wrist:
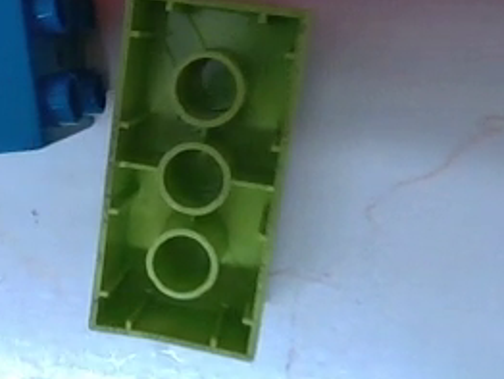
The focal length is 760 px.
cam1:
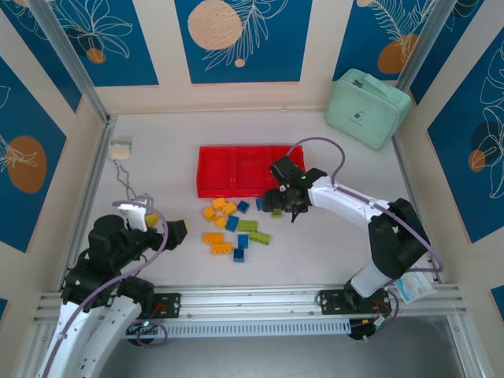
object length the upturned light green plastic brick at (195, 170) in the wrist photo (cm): 6.3
